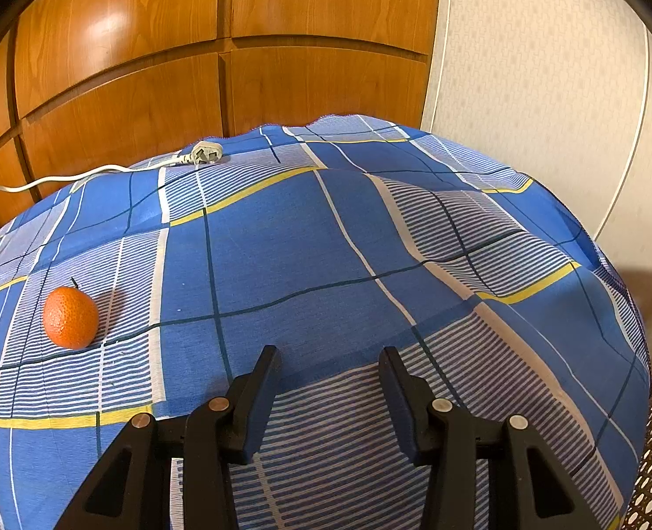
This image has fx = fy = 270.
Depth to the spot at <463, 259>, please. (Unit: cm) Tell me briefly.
The spot at <463, 259> is at a depth of 18.2 centimetres.
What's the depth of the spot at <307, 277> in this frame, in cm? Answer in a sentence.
From the lens, the spot at <307, 277> is about 16.3 centimetres away.
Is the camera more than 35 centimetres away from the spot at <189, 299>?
no
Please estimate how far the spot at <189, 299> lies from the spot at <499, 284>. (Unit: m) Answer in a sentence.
The actual distance between the spot at <189, 299> and the spot at <499, 284> is close to 0.208 metres.
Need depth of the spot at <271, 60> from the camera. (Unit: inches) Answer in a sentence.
The spot at <271, 60> appears at a camera distance of 12.9 inches.
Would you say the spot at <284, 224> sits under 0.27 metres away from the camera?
yes
